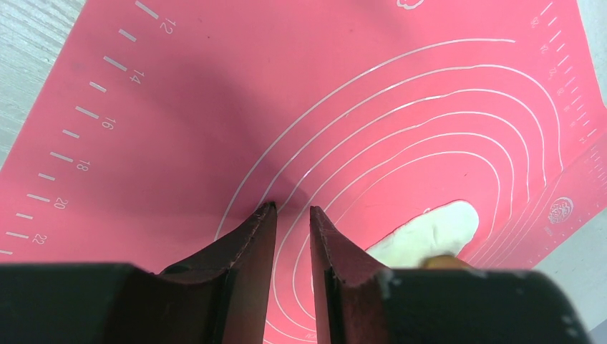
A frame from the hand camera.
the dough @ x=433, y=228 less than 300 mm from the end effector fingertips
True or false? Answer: True
